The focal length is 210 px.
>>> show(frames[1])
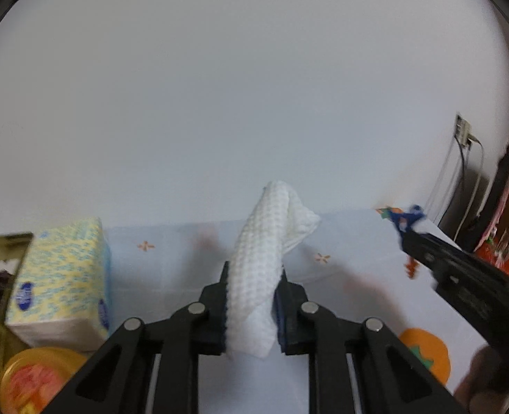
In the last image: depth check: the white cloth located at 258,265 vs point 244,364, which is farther Point 244,364 is deeper.
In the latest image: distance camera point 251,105 Maybe 23.0 centimeters.
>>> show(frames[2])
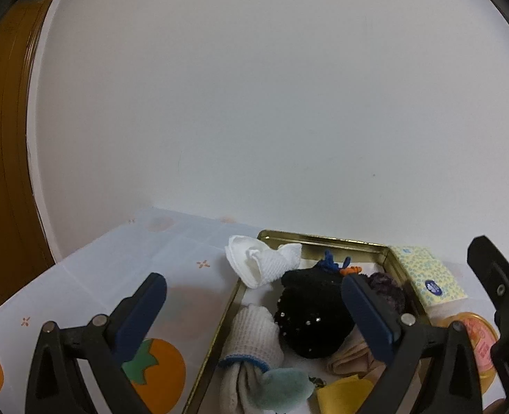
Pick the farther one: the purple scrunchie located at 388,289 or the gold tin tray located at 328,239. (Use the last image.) The gold tin tray is farther.
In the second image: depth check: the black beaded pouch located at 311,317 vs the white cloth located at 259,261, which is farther The white cloth is the farther one.
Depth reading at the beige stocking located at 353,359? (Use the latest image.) About 12.8 centimeters from the camera.
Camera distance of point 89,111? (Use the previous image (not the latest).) Looks like 17.0 centimeters.
